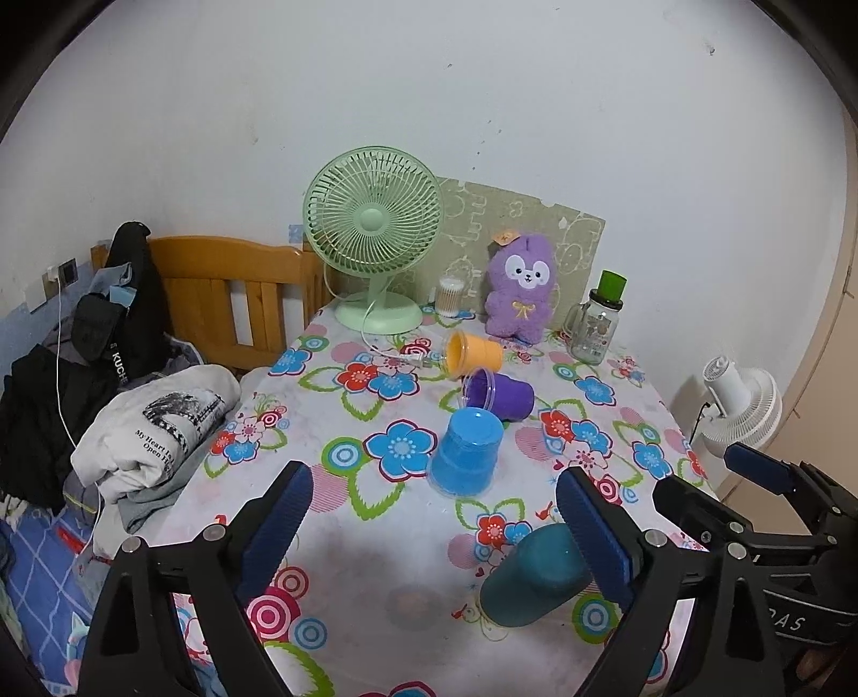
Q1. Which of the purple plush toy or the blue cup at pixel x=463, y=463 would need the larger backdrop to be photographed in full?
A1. the purple plush toy

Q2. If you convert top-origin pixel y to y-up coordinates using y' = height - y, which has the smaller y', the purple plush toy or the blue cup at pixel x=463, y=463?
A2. the blue cup

